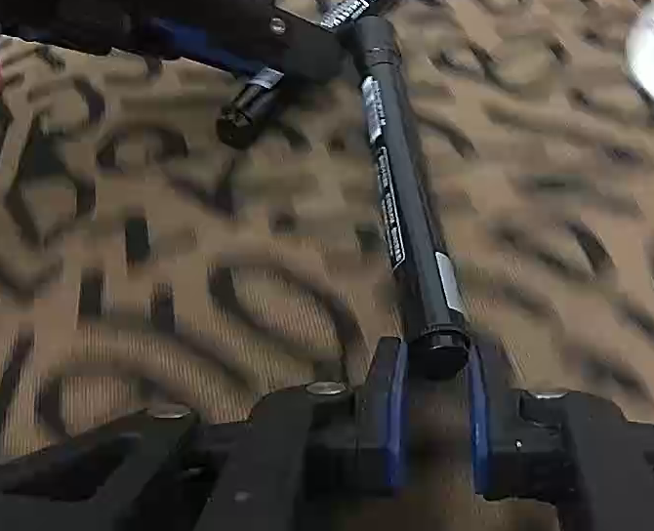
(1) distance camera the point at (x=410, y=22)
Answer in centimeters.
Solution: About 25.5 cm.
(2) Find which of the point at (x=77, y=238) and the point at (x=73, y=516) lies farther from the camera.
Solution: The point at (x=77, y=238).
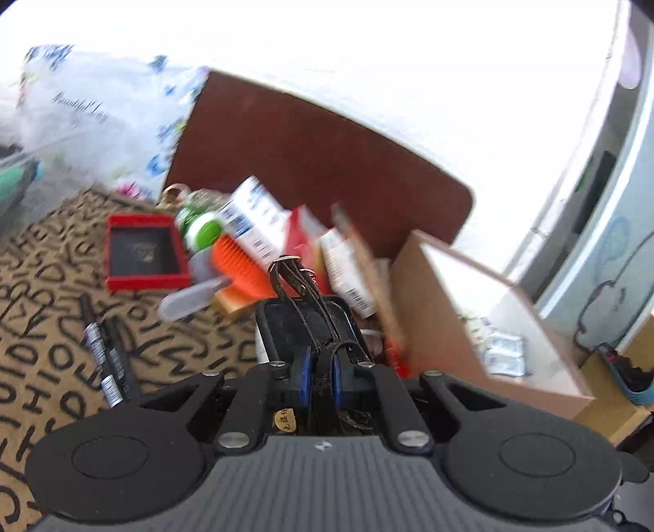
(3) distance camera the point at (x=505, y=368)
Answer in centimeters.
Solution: About 35.5 cm.
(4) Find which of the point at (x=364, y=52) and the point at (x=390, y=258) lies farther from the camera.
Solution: The point at (x=390, y=258).
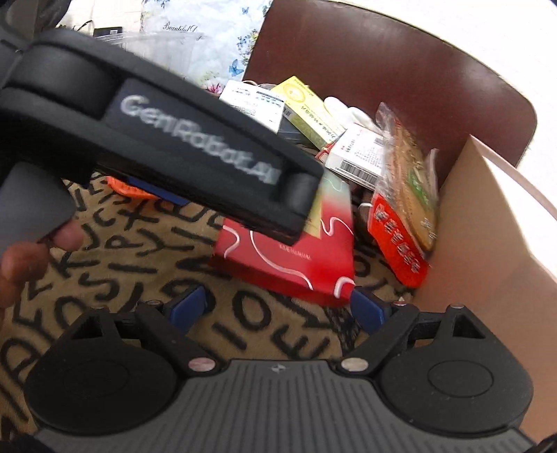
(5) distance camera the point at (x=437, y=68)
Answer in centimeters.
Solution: About 22.8 cm.
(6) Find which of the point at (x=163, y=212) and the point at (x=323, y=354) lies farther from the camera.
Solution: The point at (x=163, y=212).
